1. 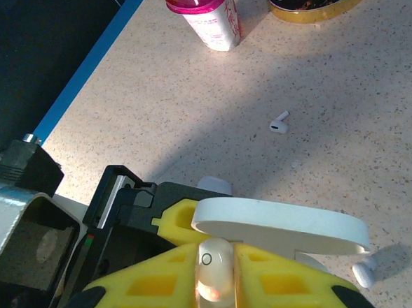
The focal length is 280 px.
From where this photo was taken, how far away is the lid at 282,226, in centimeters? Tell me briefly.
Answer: About 7.8 centimeters.
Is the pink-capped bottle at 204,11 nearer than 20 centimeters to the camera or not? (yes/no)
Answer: No.
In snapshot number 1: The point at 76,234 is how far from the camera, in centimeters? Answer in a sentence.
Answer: It's roughly 10.4 centimeters from the lens.
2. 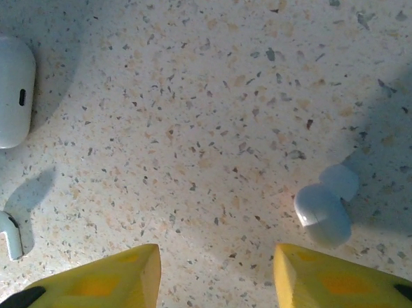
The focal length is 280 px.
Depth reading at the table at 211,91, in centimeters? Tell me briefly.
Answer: Looks like 11.2 centimeters.
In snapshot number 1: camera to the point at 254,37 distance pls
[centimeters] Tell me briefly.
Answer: 41.8 centimeters from the camera.
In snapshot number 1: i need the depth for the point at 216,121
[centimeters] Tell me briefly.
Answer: About 38.6 centimeters from the camera.
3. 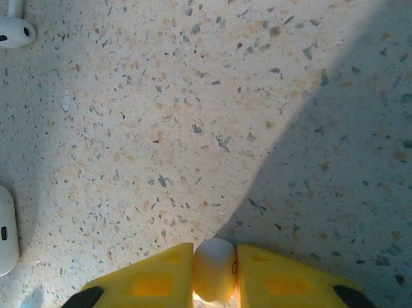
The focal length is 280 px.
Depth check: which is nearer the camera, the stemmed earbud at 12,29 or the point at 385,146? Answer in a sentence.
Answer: The point at 385,146 is closest.
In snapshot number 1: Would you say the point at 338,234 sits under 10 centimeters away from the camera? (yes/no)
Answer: Yes.
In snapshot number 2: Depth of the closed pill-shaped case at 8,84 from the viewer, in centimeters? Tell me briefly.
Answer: Roughly 13.7 centimeters from the viewpoint.
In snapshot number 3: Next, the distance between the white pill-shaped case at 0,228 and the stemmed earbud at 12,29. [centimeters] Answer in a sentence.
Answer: I get 11.5 centimeters.
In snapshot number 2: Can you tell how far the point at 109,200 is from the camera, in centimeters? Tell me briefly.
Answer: About 13.5 centimeters from the camera.
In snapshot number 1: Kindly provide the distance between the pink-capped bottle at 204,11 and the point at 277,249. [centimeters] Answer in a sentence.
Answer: I get 32.7 centimeters.
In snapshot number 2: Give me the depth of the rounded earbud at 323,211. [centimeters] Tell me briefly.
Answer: Looks like 8.5 centimeters.
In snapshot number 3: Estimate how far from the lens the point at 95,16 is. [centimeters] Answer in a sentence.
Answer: I'd say 12.4 centimeters.
